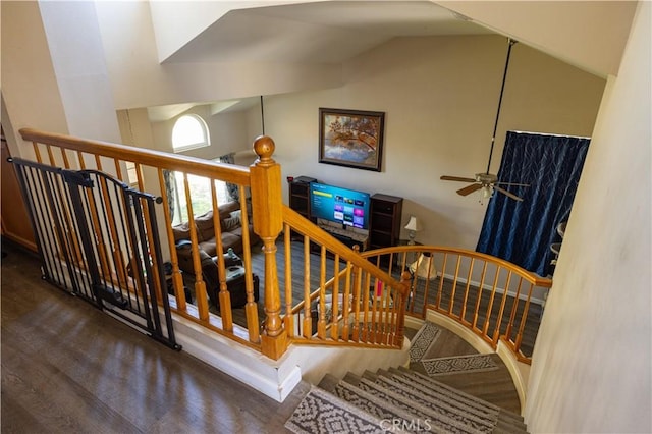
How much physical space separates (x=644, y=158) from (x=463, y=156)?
5382mm

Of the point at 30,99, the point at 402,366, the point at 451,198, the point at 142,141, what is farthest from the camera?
the point at 451,198

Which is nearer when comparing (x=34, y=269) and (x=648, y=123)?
(x=648, y=123)

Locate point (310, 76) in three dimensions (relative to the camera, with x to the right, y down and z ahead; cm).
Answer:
(-25, -222, 606)

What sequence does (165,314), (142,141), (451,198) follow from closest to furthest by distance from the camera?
(165,314) → (142,141) → (451,198)

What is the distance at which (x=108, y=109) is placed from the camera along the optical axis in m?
2.42

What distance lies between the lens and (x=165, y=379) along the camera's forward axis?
1709mm

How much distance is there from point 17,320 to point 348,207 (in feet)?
20.0

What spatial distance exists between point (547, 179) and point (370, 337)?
169 inches

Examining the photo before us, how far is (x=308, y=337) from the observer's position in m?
1.82

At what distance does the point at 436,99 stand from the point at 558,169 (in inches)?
86.1

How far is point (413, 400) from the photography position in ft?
7.68

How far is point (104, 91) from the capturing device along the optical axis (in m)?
2.38

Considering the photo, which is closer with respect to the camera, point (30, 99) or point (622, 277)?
point (622, 277)

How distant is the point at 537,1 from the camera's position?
79.4 inches

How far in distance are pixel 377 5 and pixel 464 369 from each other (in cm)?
346

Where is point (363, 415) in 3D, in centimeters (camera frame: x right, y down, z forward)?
(15, 82, 158)

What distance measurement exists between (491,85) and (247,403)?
592 cm

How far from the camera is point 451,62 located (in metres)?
6.14

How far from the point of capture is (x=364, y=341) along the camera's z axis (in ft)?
9.04

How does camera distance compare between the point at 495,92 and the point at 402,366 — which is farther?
the point at 495,92

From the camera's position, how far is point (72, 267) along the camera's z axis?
2.21 metres

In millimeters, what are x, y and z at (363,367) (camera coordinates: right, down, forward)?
(257, 1037, 2643)
